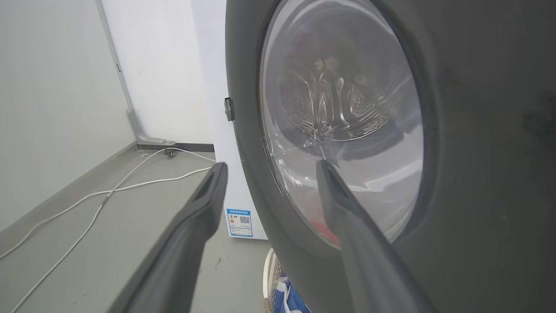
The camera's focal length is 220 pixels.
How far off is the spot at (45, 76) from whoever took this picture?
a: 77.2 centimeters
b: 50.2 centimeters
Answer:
a
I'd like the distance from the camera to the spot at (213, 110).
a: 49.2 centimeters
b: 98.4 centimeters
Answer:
a
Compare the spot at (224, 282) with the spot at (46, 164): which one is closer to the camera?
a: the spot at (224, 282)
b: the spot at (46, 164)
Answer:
a
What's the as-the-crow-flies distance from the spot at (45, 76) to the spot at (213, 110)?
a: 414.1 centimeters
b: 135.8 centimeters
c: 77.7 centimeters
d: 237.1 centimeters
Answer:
c
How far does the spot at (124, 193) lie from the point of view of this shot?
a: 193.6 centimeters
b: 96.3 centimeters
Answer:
b
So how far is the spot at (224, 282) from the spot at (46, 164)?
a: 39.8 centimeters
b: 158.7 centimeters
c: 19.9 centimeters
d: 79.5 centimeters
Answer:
d
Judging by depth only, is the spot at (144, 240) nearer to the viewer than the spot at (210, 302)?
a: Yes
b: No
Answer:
b
